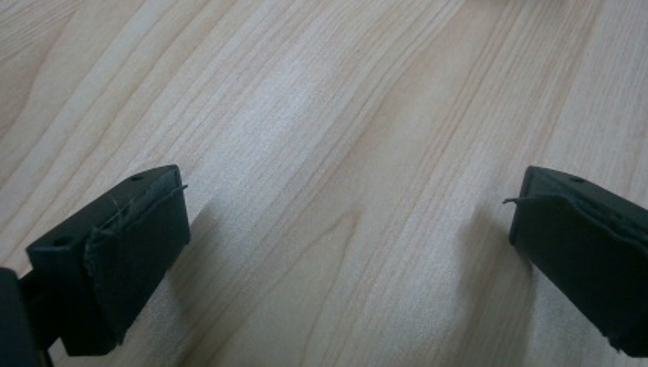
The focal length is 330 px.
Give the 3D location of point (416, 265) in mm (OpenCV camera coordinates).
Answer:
(26, 23, 93)

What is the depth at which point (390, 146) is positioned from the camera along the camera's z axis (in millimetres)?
107

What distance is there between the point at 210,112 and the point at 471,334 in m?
0.10

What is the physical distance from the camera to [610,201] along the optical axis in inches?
2.61

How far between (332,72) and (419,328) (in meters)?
0.09

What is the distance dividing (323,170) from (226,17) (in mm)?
76

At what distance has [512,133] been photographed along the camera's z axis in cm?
11.0

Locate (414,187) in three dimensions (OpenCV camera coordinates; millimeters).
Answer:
(28, 1, 102)

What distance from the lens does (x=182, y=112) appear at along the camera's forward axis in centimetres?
11.2

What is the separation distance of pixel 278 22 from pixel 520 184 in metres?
0.10

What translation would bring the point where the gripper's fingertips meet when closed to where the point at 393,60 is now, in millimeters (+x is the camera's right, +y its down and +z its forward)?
(16, -47, 10)

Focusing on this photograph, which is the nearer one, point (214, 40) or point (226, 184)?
point (226, 184)

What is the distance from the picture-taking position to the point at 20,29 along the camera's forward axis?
0.13 metres

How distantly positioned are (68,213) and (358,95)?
0.10 meters

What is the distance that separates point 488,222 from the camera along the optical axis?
0.321ft

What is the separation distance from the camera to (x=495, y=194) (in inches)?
3.98

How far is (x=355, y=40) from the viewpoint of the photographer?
125mm

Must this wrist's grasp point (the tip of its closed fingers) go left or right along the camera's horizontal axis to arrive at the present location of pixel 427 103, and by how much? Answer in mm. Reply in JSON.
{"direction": "right", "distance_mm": 26}

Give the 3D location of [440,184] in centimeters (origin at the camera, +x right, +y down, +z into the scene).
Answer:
(3.6, 0.0, 10.2)

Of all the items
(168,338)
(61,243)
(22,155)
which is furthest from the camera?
(22,155)

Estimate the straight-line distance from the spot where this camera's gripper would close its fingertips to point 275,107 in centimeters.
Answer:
3.8

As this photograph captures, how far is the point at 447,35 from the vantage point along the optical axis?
4.96 inches

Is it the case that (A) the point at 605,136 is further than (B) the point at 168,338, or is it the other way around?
(A) the point at 605,136

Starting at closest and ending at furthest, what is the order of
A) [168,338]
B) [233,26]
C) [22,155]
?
[168,338]
[22,155]
[233,26]

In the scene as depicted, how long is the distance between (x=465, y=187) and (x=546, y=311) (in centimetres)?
3.9

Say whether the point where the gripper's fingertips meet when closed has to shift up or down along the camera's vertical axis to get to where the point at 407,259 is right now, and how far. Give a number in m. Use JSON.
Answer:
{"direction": "down", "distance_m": 0.019}
